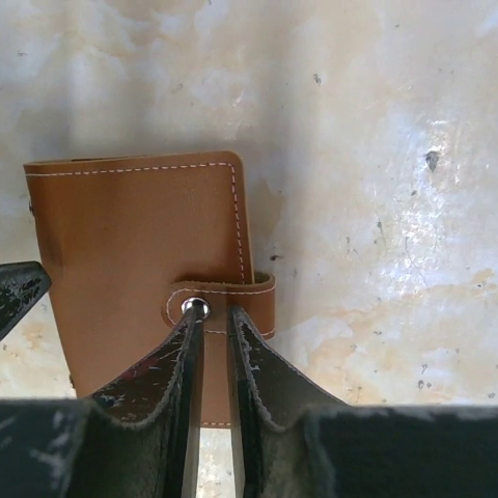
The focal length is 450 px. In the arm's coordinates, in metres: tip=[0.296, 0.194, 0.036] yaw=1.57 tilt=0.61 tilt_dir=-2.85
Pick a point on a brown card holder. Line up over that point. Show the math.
Brown card holder: pixel (140, 217)
Spot straight below the gripper: (219, 305)
Gap right in the image ~ -0.028 m
Gap up in the image ~ 0.030 m
Image right, in the arm's axes = (cos(yaw), sin(yaw)) = (cos(1.57), sin(1.57)) = (0.001, 1.000)
Image up, in the arm's axes = (-sin(yaw), cos(yaw)) = (-1.000, 0.001)
Move = gap right * image right + gap up * image up = -0.028 * (0.001, 1.000) + 0.030 * (-1.000, 0.001) = (-0.030, -0.028) m
New position = tip + move = (0.296, 0.194) + (-0.030, -0.028) = (0.266, 0.166) m
Distance to move = sqrt((-0.030)**2 + (-0.028)**2) = 0.041 m
Lined up before moving (within 0.02 m)? 0.041 >= 0.02, so no
